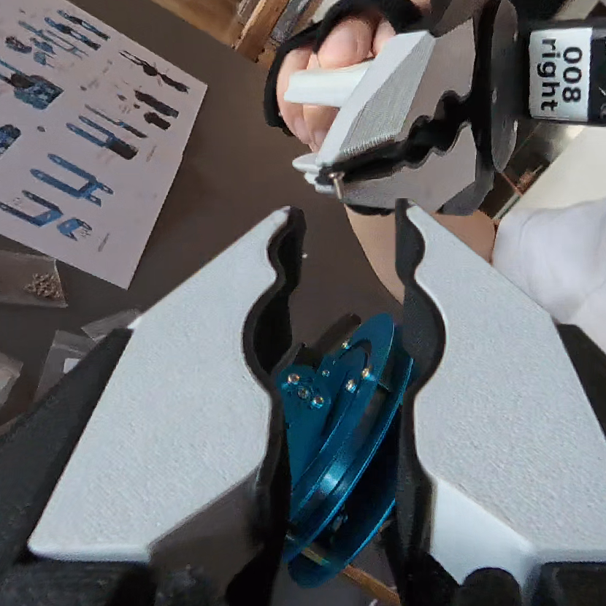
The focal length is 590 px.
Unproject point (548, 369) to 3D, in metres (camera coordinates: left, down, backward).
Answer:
(-0.036, 0.009, -0.084)

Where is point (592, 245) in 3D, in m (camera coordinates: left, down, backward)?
(-0.221, -0.046, -0.425)

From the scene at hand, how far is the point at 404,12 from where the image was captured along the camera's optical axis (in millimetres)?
197

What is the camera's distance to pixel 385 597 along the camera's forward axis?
0.994ft

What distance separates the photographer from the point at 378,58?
17.9 cm

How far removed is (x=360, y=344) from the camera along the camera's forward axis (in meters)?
0.284

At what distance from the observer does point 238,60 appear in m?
0.833

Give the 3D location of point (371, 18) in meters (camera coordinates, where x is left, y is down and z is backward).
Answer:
(-0.025, -0.102, -0.200)

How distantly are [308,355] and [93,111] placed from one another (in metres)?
0.310

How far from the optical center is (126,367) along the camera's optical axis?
0.091 metres

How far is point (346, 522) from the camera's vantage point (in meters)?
0.246

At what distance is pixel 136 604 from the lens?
0.222 feet

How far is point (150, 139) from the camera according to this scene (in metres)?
0.498
